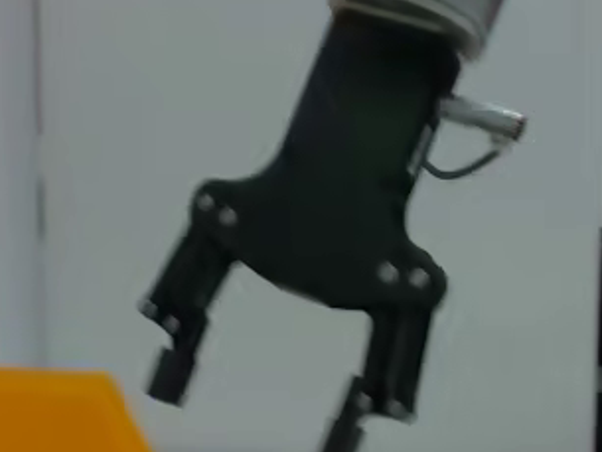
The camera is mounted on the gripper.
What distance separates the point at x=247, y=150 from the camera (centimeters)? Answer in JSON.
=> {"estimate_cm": 85.5}
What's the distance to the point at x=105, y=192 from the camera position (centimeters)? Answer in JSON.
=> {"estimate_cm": 88.0}
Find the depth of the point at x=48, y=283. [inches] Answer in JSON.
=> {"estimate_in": 35.3}
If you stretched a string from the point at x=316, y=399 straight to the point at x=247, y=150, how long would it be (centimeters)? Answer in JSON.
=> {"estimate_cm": 18.4}
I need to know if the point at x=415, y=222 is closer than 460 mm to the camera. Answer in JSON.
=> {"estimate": false}
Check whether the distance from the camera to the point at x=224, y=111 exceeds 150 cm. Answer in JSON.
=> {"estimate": false}
